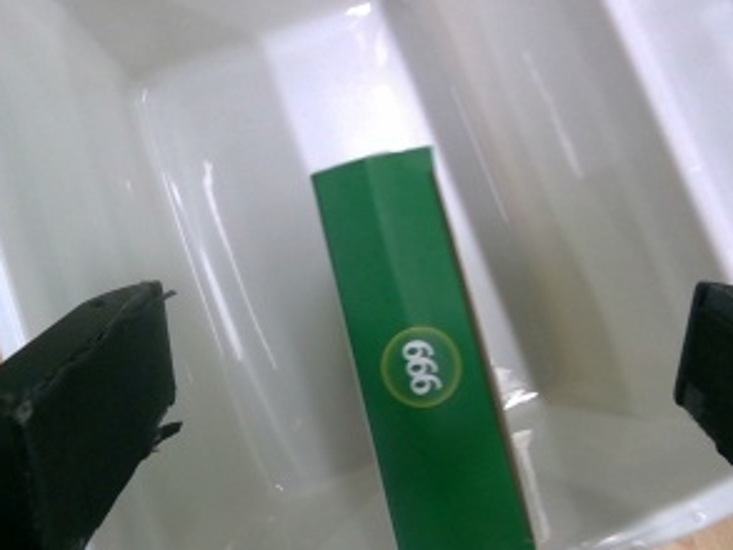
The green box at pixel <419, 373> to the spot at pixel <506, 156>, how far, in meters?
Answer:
About 0.167 m, straight-line.
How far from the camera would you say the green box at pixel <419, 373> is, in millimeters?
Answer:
113 mm or so.
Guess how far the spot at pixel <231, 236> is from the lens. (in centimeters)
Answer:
About 26.4 cm from the camera.
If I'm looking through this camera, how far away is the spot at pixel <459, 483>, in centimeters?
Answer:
It's about 11.2 cm away.
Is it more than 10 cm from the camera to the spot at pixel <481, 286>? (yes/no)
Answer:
yes
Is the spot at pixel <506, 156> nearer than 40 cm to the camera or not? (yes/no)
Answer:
yes
